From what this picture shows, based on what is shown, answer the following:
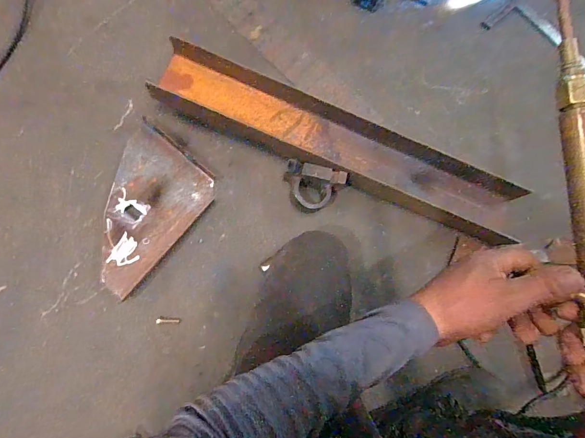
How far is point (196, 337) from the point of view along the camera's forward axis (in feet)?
2.248

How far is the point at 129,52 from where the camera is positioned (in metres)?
0.757

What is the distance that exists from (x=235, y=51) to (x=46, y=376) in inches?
32.87

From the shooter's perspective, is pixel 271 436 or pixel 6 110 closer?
pixel 271 436

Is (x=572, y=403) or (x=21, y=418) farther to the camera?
(x=21, y=418)

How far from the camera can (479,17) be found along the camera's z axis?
904 mm

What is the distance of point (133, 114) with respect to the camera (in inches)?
28.82

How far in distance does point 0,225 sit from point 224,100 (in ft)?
1.838

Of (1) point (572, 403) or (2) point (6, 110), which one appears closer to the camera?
(1) point (572, 403)

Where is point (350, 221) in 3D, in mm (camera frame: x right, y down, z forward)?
(131, 5, 770)

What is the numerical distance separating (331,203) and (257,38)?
449 millimetres

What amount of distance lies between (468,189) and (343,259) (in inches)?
15.55

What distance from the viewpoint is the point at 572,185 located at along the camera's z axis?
1.098 ft

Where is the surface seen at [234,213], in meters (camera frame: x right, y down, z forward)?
(-0.131, -0.013, 0.731)

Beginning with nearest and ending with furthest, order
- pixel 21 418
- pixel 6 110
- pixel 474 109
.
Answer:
pixel 21 418, pixel 6 110, pixel 474 109

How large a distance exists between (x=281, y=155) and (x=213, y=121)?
17.4 centimetres

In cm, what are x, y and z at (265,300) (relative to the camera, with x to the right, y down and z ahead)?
(-4.4, 13.1, 52.7)

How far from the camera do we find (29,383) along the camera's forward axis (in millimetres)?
642

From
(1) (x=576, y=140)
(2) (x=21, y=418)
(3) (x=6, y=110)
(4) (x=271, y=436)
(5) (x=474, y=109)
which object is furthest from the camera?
(5) (x=474, y=109)

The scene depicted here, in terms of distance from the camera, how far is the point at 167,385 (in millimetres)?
672

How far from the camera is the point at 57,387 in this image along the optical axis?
649mm

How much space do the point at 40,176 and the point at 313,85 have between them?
0.659 metres

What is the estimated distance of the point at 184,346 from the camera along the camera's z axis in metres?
0.681
